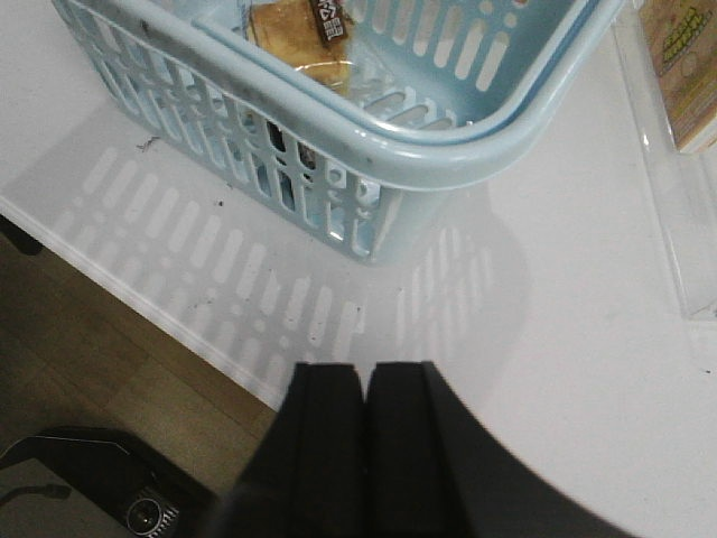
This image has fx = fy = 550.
Input: Give me the depth of the spot at (142, 113).
A: 21.6 cm
B: 38.9 cm
Output: B
Input: Who is nearer to the camera, the spot at (650, 145) or the spot at (701, 360)?
A: the spot at (650, 145)
B: the spot at (701, 360)
Output: B
Input: What is the depth value of the spot at (244, 487)?
A: 7.7 cm
B: 3.5 cm
Output: A
Input: Depth order question: does the spot at (232, 406) come after the spot at (657, 467) going away from the camera?
A: No
B: Yes
Output: B
Input: For this image, determine the depth of the spot at (623, 299).
A: 40.1 cm
B: 78.1 cm
Output: A
